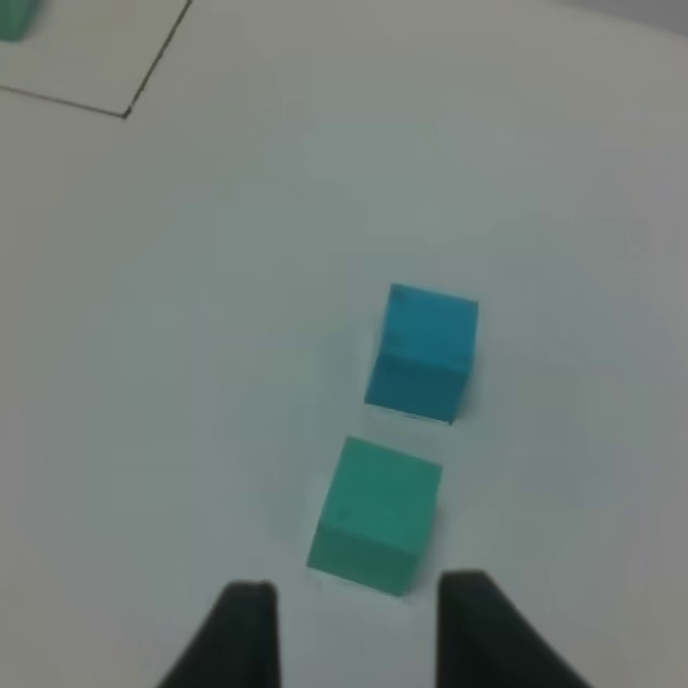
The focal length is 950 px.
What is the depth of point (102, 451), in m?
0.400
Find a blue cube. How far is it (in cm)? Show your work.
Position in the image: (428, 341)
Edges: (411, 412), (439, 293)
Apparent span = sqrt((439 - 411)**2 + (412 - 293)**2) = 122 px
Real span ~ 5.4 cm
Depth = focal length * real span / apparent span = 950 * 5.4 / 122 = 42.0 cm
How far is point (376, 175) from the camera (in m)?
0.533
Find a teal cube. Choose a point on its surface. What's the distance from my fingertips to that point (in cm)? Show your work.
Where the fingertips would meet: pixel (347, 631), depth ~ 12.0 cm
Teal cube: pixel (371, 538), depth ~ 35.3 cm
Forward = object depth - fingertip depth = 35.3 - 12.0 = 23.3 cm
Right of the fingertips ~ 1.8 cm
Down from the fingertips ~ 2.5 cm
Straight-line distance = sqrt(forward**2 + right**2 + down**2) = sqrt(23.3**2 + 1.8**2 + 2.5**2) = 23.5 cm
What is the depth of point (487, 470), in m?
0.420
